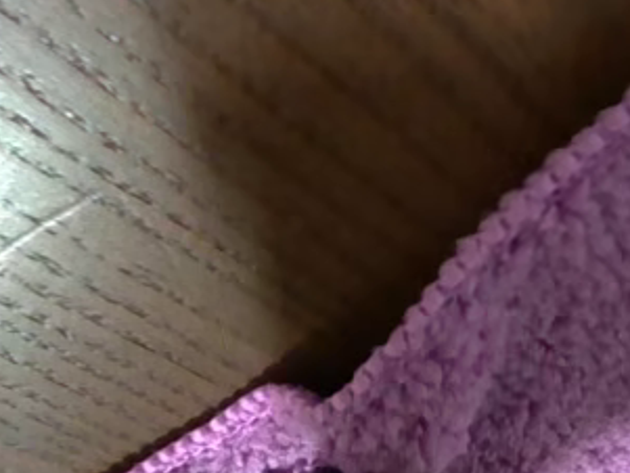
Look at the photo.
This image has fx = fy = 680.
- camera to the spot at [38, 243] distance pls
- about 6.9 centimetres
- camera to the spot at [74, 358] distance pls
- about 7.9 centimetres
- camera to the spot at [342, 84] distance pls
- about 6.1 centimetres
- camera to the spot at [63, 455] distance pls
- about 8.9 centimetres
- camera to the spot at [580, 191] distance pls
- about 6.6 centimetres
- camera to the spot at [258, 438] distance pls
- about 8.3 centimetres
